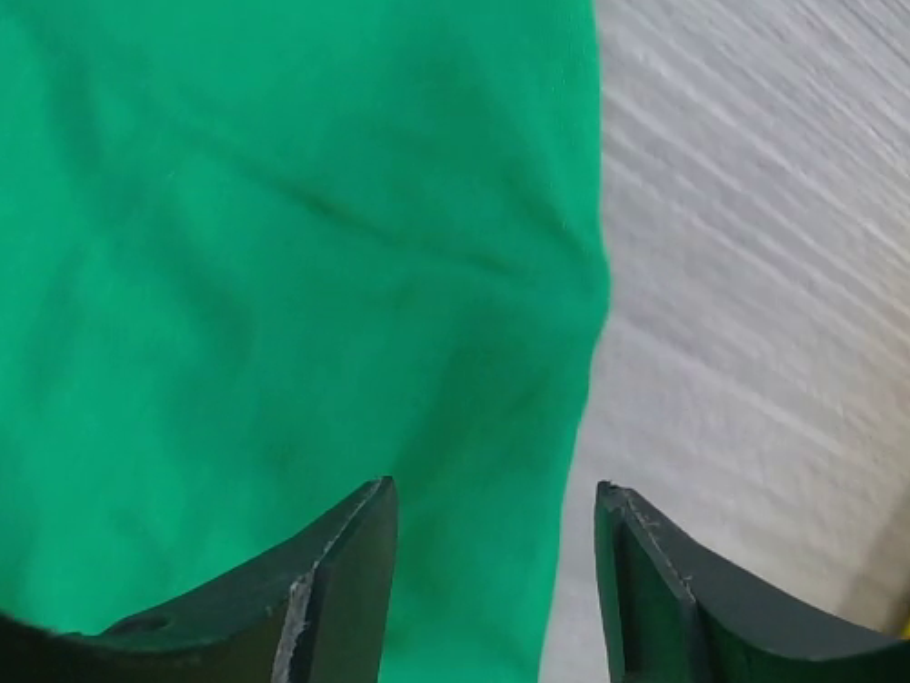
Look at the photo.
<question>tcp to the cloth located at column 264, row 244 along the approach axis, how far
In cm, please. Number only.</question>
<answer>4.5</answer>
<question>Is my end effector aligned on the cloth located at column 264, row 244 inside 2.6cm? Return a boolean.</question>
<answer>False</answer>
